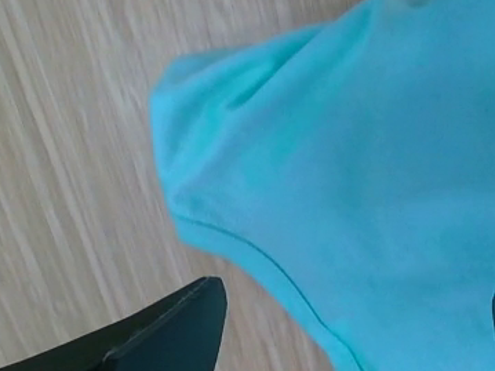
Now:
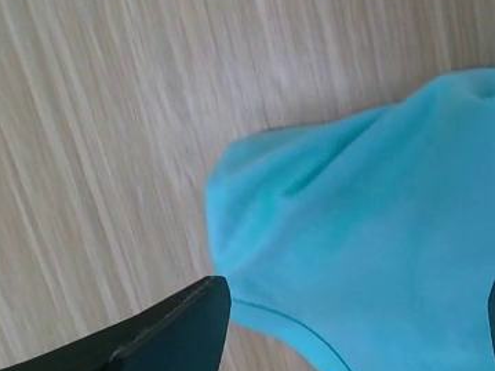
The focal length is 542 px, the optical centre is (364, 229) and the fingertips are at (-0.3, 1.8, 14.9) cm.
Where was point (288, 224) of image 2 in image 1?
[233, 139]
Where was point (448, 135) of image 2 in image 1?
[384, 50]
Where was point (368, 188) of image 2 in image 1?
[310, 105]
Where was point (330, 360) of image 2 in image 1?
[278, 280]
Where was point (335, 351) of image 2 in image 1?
[284, 270]
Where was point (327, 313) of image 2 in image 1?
[274, 231]
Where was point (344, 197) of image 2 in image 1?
[287, 113]
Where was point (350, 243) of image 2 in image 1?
[294, 160]
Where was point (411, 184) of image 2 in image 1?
[350, 99]
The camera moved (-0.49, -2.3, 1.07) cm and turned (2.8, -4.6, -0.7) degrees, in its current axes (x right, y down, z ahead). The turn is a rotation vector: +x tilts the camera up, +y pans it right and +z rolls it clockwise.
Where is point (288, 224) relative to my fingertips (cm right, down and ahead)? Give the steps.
Same point in image 1: (233, 139)
Lens distortion: small
With the camera's turn undone = (233, 139) rotated by (-2.8, 4.6, 0.7) degrees = (280, 166)
Shift in y = 166 - 224 = -58 px
Pixels from centre = 166 - 229 = -63 px
Depth = (focal length · move down - pixels from centre · move ahead) / shift = (542 · (-2.3) - (-63) · 1.07) / (-58) = (-1246.6 - (-67.41)) / (-58) = -1179.19 / (-58) = 20.3 cm
Right of the camera = (x - centre x) · depth / focal length = (288 - 364) · 20.3 / 542 = -2.8 cm
Down from the camera = (y - centre y) · depth / focal length = (224 - 229) · 20.3 / 542 = -0.2 cm
Offset = (right, down, depth) - fingertips = (-2.8, -0.2, 20.3) - (-0.3, 1.8, 14.9) = (-2.5, -2.0, 5.4) cm
Between the fingers? no
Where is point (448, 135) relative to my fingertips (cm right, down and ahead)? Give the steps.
Same point in image 1: (384, 50)
Lens distortion: small
With the camera's turn undone = (384, 50) rotated by (-2.8, 4.6, 0.7) degrees = (429, 78)
Shift in y = 78 - 135 = -57 px
Pixels from centre = 78 - 229 = -151 px
Depth = (focal length · move down - pixels from centre · move ahead) / shift = (542 · (-2.3) - (-151) · 1.07) / (-57) = (-1246.6 - (-161.57)) / (-57) = -1085.03 / (-57) = 19.0 cm
Right of the camera = (x - centre x) · depth / focal length = (448 - 364) · 19.0 / 542 = 2.9 cm
Down from the camera = (y - centre y) · depth / focal length = (135 - 229) · 19.0 / 542 = -3.3 cm
Offset = (right, down, depth) - fingertips = (2.9, -3.3, 19.0) - (-0.3, 1.8, 14.9) = (3.2, -5.1, 4.1) cm
Between the fingers? no
